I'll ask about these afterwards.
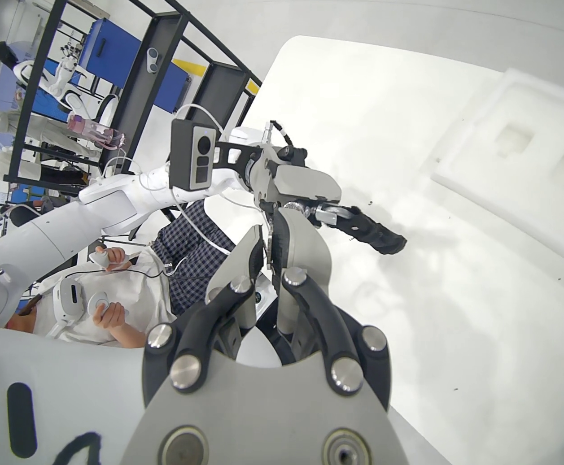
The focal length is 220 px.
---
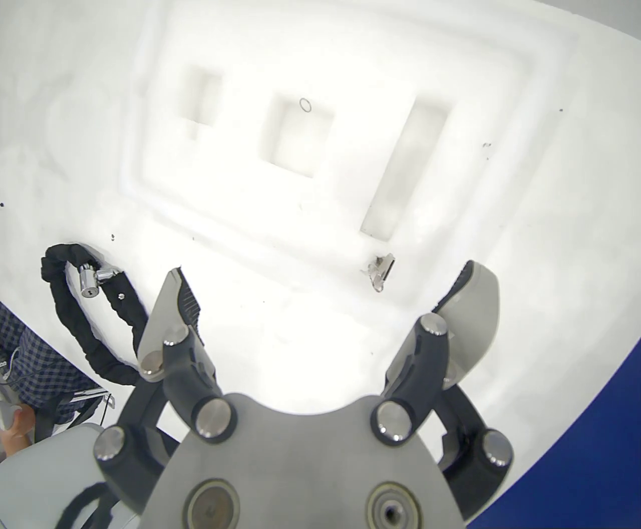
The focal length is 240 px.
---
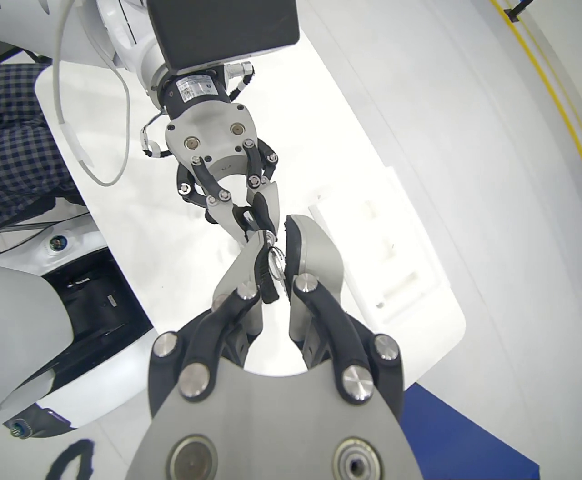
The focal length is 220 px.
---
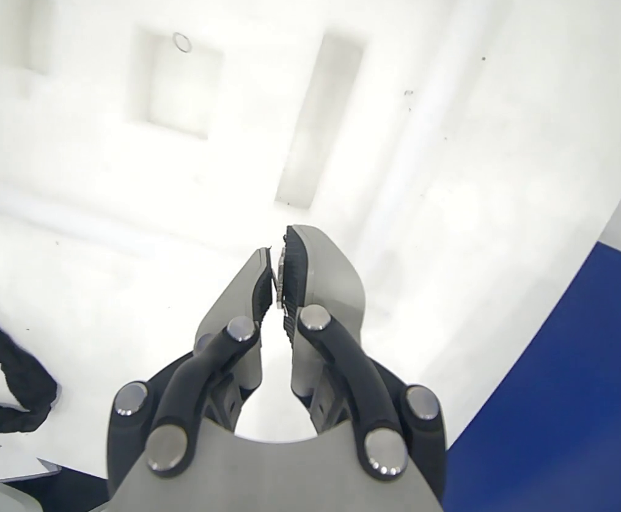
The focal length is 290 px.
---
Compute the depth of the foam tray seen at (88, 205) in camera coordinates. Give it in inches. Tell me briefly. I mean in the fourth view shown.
Roughly 7.5 inches.
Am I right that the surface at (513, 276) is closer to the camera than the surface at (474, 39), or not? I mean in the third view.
yes
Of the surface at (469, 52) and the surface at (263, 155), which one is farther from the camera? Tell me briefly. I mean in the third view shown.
Probably the surface at (469, 52).
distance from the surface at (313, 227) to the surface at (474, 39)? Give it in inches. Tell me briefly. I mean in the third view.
My estimate is 98.7 inches.
